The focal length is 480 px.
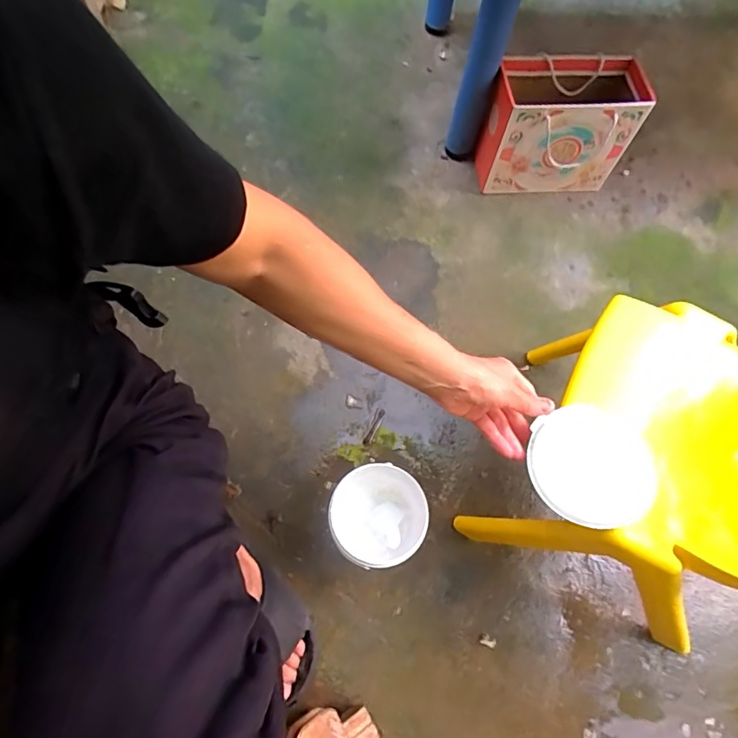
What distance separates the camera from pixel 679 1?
1.326 meters

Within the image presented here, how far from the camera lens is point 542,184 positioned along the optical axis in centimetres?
94.9

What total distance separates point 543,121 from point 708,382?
51.6 cm

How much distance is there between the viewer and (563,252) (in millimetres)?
932

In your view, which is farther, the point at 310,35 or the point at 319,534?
the point at 310,35

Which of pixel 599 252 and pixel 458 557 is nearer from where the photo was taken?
pixel 458 557

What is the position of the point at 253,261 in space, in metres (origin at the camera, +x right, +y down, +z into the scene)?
(-0.089, -0.083, 0.371)

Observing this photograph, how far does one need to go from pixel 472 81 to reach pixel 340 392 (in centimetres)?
66.5

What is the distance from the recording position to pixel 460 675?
0.658m

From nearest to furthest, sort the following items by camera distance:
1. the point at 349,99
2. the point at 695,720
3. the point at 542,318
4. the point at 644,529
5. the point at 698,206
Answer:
the point at 644,529 < the point at 695,720 < the point at 542,318 < the point at 698,206 < the point at 349,99

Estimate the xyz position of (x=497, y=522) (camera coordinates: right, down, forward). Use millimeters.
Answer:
(168, 201, 625)

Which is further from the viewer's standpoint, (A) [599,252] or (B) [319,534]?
(A) [599,252]

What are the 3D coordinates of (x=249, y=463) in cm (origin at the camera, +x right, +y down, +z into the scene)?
(-18.4, 14.5, 73.3)

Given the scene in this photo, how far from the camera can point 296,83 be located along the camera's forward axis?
41.37 inches

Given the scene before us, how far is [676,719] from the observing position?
63.9 cm

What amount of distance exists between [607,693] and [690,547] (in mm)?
314

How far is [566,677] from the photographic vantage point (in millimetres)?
655

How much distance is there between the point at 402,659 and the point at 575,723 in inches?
9.44

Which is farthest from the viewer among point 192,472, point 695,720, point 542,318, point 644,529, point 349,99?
point 349,99

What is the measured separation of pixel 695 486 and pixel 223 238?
605 millimetres

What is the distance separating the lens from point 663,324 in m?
0.580

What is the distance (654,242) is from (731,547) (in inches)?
26.33

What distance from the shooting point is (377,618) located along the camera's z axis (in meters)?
0.671
